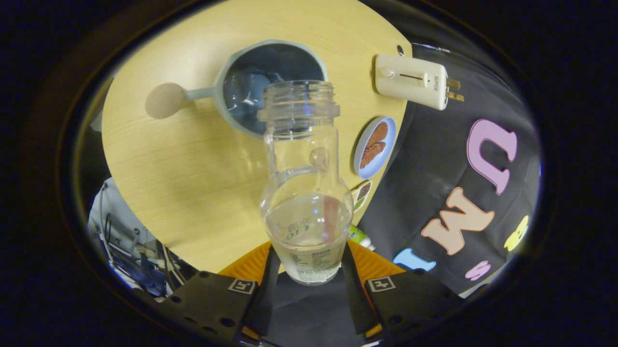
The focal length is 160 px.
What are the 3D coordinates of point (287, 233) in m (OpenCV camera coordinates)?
(-0.014, 0.036, 0.087)

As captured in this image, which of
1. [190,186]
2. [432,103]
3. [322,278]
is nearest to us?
[322,278]

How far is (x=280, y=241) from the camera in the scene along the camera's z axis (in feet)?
0.299

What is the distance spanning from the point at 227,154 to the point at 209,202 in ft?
0.325

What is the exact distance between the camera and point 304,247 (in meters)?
0.089

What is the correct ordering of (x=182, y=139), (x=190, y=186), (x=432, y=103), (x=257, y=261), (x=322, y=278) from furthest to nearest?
1. (x=432, y=103)
2. (x=190, y=186)
3. (x=182, y=139)
4. (x=322, y=278)
5. (x=257, y=261)

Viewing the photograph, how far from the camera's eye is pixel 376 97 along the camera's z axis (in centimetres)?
33.0

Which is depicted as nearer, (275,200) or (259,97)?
(275,200)

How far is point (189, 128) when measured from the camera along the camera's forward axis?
0.143 meters

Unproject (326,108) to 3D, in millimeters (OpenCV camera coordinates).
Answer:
(7, -40, 69)

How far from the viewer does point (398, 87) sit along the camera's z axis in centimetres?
25.3

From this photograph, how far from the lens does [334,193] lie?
88mm

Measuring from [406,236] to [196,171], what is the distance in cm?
93.3

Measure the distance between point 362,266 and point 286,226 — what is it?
6.5 cm

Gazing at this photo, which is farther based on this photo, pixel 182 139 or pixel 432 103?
pixel 432 103

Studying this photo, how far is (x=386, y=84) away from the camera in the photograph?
26.7 cm

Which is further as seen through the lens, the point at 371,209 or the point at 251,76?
the point at 371,209

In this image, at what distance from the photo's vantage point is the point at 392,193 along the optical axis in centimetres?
76.4

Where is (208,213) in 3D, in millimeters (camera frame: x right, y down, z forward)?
(-181, 69, 228)

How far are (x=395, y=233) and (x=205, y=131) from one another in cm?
94.7

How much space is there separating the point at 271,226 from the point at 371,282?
0.072 m

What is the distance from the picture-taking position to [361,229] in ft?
3.069

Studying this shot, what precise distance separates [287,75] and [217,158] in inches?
6.09
